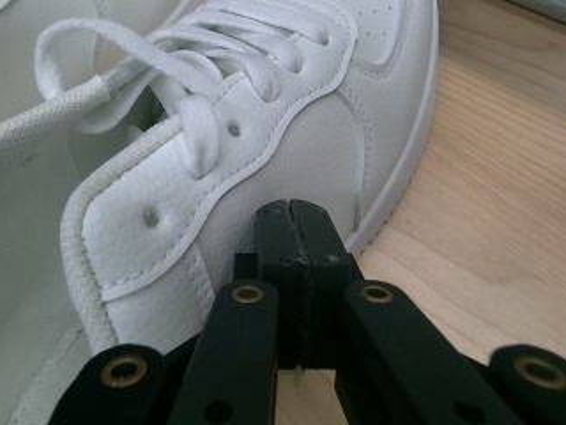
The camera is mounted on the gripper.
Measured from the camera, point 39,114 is 0.082 metres away.
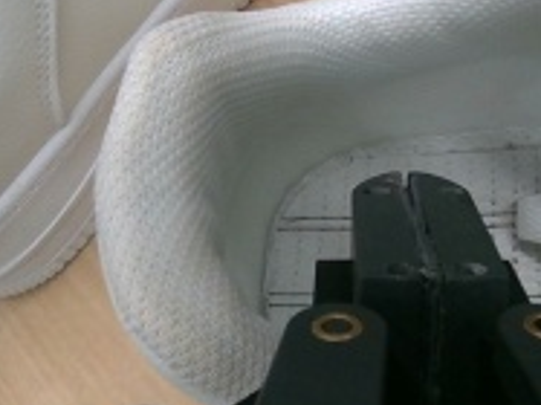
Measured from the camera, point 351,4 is 0.110 metres away.
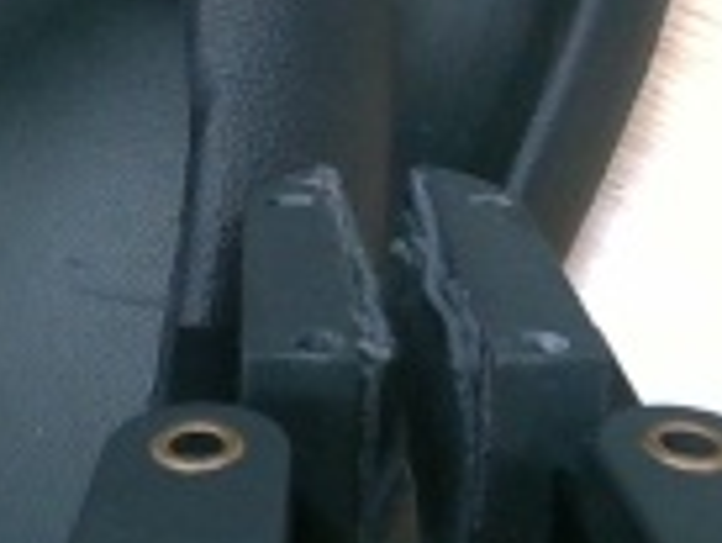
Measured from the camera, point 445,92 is 0.165 metres away.
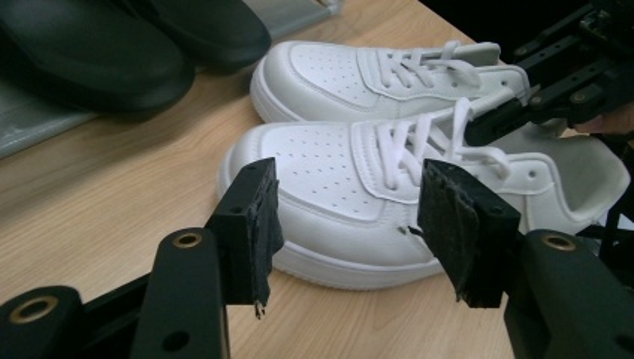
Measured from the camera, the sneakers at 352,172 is 0.184 metres away.
